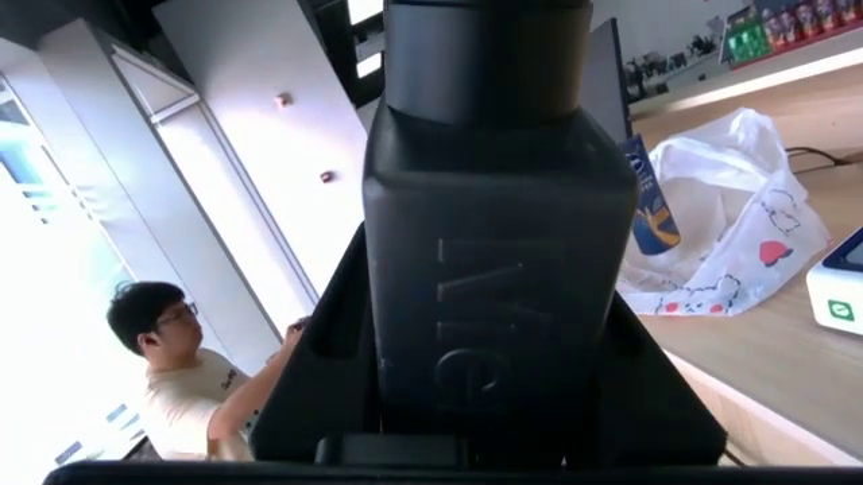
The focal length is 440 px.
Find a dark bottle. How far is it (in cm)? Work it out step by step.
Position in the image: (502, 183)
Opposite edges: (366, 217), (631, 217)
Size in the image = 631 - 366 = 265 px
Actual size ≈ 3.4 cm
Distance = focal length × actual size / size in the image = 440 × 3.4 / 265 = 5.6 cm
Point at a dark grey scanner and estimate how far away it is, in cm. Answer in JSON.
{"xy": [480, 369], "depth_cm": 7.0}
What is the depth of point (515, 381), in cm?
7.1
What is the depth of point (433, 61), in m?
0.061
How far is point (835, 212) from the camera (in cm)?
55.3
